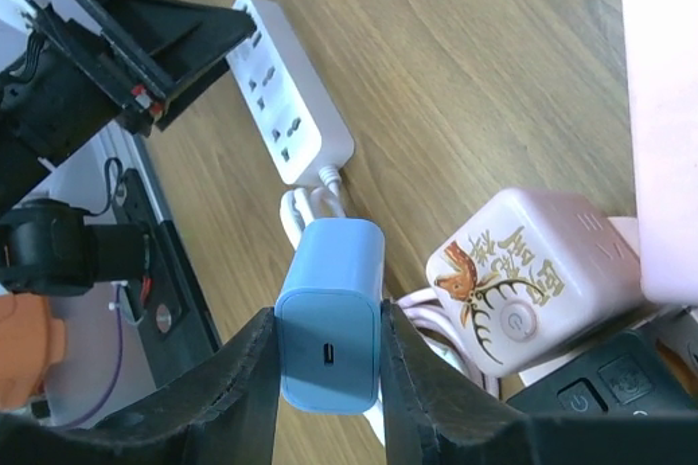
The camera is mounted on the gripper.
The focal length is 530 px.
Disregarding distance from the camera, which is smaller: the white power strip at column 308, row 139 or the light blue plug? light blue plug
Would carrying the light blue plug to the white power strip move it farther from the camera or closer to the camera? farther
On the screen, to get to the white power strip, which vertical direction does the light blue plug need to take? up
